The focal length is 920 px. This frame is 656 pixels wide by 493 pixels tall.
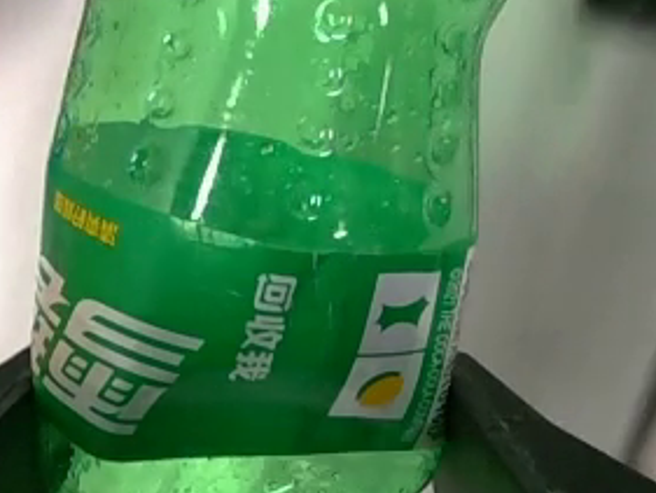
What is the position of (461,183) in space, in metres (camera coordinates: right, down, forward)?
(0.015, -0.007, 0.108)

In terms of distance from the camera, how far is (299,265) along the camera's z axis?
0.314 feet

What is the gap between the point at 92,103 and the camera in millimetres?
104

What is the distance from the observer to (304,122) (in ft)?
0.32

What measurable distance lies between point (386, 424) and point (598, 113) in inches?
6.43

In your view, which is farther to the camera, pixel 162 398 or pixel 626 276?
pixel 626 276

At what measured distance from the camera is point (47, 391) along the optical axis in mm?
109

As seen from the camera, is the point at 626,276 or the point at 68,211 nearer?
the point at 68,211

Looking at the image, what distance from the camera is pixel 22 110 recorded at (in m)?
0.27

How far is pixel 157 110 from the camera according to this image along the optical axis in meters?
0.10

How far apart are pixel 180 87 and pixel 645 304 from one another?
0.17 metres

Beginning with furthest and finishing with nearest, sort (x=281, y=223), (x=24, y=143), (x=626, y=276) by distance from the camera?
(x=24, y=143)
(x=626, y=276)
(x=281, y=223)

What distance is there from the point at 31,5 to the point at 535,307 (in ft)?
0.55

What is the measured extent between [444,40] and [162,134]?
3.3 cm

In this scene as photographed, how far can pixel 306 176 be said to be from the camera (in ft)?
0.32

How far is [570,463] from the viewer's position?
0.308 feet

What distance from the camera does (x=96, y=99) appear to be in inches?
4.06

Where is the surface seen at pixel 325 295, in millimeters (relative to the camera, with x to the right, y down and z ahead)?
(0, 5, 98)

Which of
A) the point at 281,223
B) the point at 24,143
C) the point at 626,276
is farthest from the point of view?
the point at 24,143

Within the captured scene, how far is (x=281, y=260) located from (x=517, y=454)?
3.3 centimetres

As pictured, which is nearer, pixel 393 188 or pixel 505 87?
pixel 393 188

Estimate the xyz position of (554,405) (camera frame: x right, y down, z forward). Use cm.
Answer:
(5.8, 4.1, 23.8)
